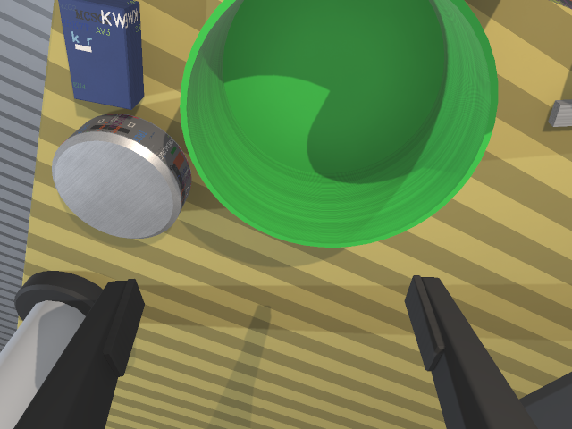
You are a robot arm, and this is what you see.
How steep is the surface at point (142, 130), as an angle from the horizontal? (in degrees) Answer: approx. 90°
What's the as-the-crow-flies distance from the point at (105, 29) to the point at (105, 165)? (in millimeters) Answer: approx. 79 mm
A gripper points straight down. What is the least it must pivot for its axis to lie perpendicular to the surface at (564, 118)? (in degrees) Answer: approx. 0°
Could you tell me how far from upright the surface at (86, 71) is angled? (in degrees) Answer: approx. 90°
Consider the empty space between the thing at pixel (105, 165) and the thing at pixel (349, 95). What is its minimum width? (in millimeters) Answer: approx. 42 mm
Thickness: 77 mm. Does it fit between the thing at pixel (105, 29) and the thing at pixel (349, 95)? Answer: no
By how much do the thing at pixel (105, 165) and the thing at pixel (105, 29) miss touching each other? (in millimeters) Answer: approx. 13 mm
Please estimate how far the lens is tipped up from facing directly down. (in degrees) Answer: approx. 38°
